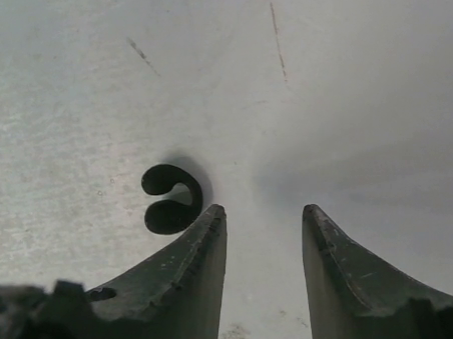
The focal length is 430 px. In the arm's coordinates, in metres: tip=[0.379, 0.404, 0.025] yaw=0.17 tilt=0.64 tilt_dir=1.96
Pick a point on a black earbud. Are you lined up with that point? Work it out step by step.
Black earbud: at (170, 215)
Spot straight below the gripper: (269, 197)
Offset right in the image ≈ -0.039 m
Offset up in the image ≈ -0.010 m
Image right, in the arm's axes = (cos(yaw), sin(yaw)) = (cos(0.17), sin(0.17)) = (0.986, 0.169)
Image up, in the arm's axes = (-sin(yaw), cos(yaw)) = (-0.169, 0.986)
Move = offset right × image right + offset up × image up = -0.039 × (0.986, 0.169) + (-0.010) × (-0.169, 0.986) = (-0.037, -0.016) m
Goal = tip + move = (0.379, 0.404) + (-0.037, -0.016) = (0.342, 0.388) m
Distance to move = √((-0.037)² + (-0.016)²) = 0.040 m
Lined up (within 0.02 m)? 0.040 ≥ 0.02, so no
